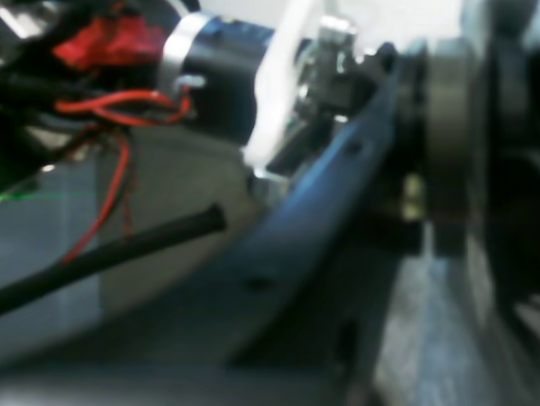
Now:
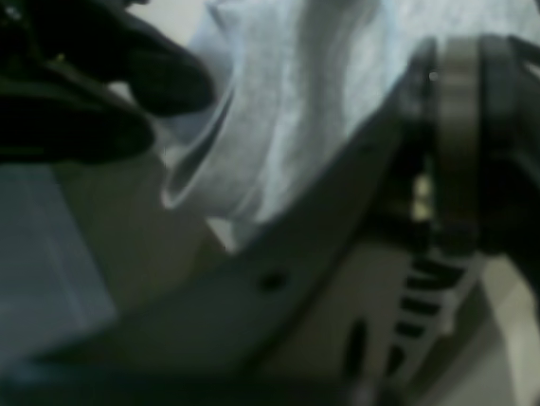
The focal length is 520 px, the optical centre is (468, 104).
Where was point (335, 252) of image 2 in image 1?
on the gripper
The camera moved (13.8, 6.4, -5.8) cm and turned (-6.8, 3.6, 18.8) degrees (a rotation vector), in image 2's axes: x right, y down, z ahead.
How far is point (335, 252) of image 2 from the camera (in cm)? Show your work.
Same point in image 1: it moves with the camera, so can't triangulate
Estimated depth: about 6.4 cm
